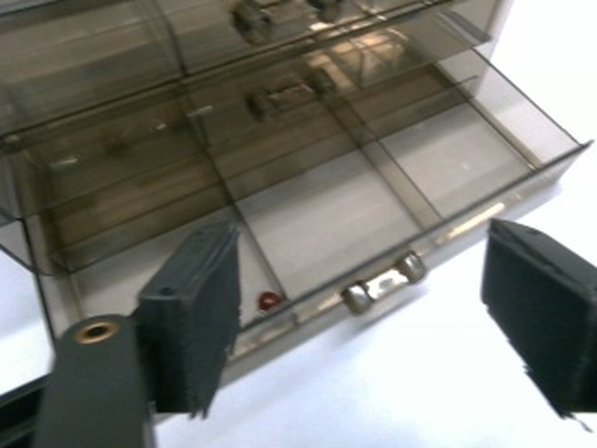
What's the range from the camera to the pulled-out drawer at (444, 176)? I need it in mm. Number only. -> 197
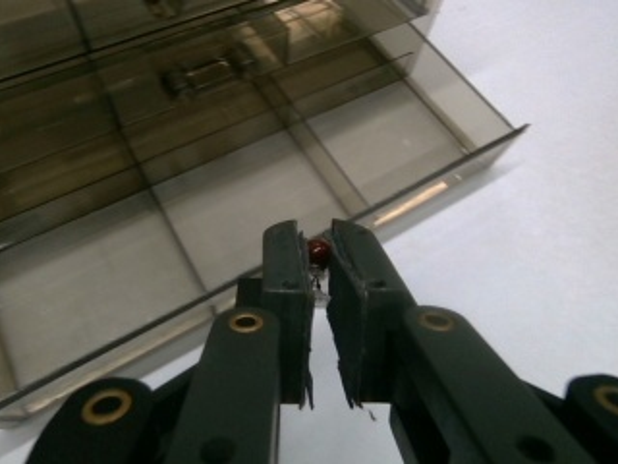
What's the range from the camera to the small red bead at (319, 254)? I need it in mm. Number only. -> 92
